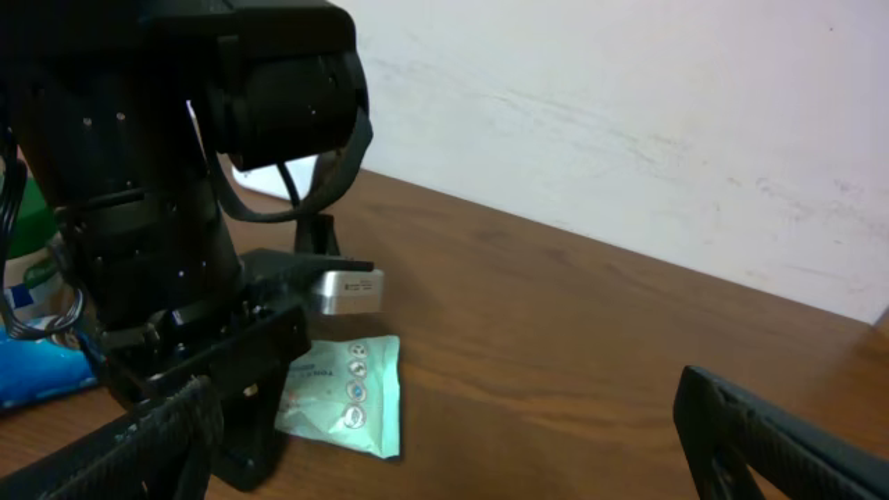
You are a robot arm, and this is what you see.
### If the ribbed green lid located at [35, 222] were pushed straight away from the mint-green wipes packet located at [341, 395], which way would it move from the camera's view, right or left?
left

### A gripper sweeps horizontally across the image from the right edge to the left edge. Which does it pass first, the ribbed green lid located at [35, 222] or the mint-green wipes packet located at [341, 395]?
the mint-green wipes packet

